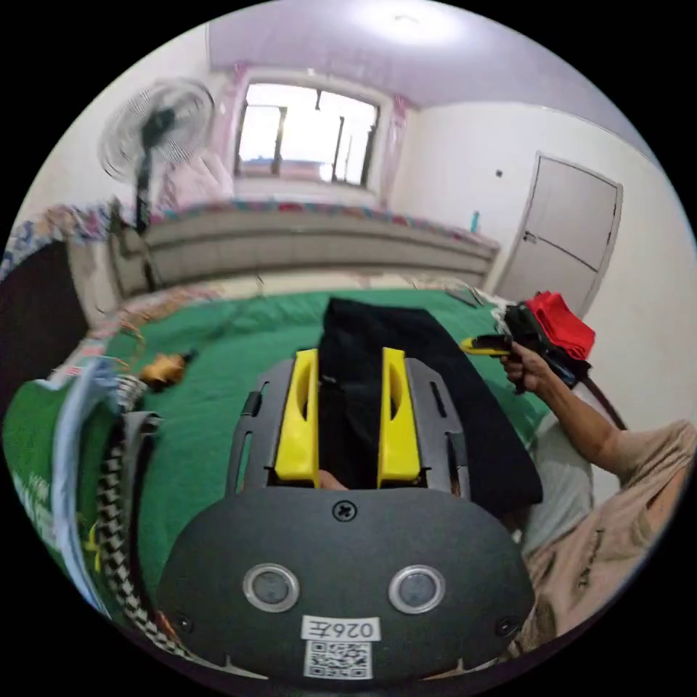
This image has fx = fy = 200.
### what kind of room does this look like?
it looks like a bedroom, with a bed in front of a window.

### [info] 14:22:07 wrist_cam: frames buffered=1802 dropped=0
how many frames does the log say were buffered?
the log says 1802 frames were buffered.

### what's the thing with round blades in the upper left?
that's an electric fan.

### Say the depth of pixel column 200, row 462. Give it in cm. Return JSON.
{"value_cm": 28.2}

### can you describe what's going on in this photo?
a gripper with yellow jaws is held over some dark folded fabric on a green sheet. a person on the right is holding another tool with a yellow tip, next to a pile of red and black cloth. in the background there's a fan, a bright window and a closed door.

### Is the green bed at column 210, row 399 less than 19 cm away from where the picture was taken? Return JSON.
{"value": false}

